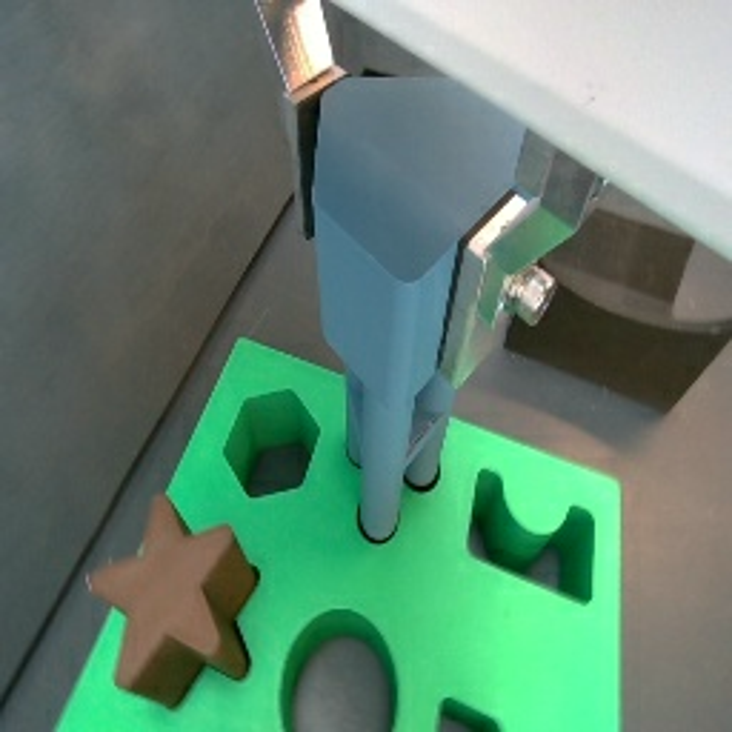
distance from camera to the point at (110, 132): 11.8 inches
sensor-to-point at (307, 90) distance: 5.3 inches
farther of the point at (344, 338) and the point at (104, 355): the point at (104, 355)
further back: the point at (367, 656) or the point at (275, 224): the point at (275, 224)
dist the point at (104, 355) to the point at (110, 132): 4.5 inches
the point at (355, 324) camera depth: 6.1 inches
